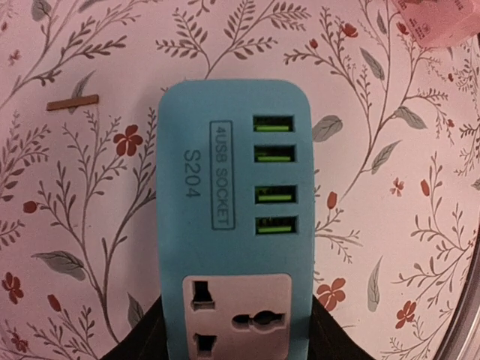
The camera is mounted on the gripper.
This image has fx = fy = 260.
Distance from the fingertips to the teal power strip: 4.7 cm.
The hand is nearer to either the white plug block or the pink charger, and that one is the white plug block.
